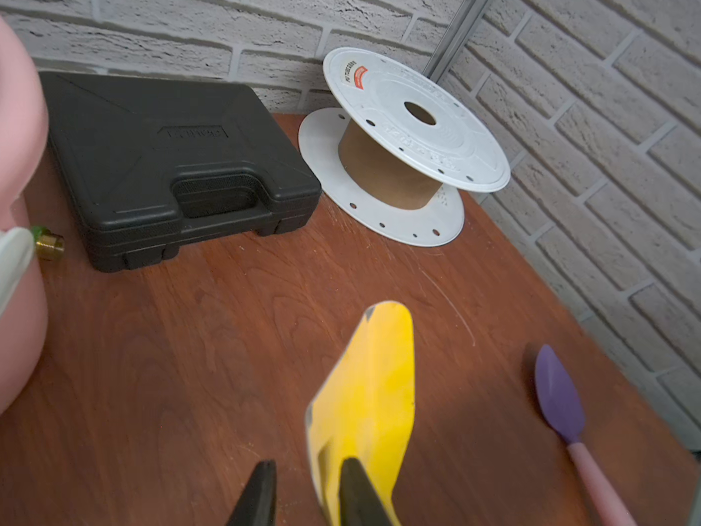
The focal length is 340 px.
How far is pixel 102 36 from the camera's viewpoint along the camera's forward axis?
0.365 metres

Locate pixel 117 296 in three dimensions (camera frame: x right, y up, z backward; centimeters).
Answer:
(-19.4, -2.6, -25.6)

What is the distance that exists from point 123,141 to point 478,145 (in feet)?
1.526

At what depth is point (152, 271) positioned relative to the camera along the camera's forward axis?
0.281 meters

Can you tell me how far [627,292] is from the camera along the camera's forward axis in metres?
0.577

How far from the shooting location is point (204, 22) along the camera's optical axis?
41.8cm

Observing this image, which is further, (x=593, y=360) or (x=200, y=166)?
(x=593, y=360)

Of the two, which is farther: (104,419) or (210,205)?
(210,205)

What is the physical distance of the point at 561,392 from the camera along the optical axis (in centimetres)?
44.0

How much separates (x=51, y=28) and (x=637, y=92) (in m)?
0.743

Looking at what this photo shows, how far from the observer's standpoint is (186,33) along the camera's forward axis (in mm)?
414

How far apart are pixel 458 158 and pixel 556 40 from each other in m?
0.295

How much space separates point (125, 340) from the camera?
24.2 cm

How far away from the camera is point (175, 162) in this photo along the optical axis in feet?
0.949

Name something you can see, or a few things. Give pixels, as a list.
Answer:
- small brass fitting [49,243]
- blade [373,386]

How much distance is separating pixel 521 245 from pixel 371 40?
1.425ft

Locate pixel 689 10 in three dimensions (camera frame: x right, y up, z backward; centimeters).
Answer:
(41.6, 29.4, -49.1)

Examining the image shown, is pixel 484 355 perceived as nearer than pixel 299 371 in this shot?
No
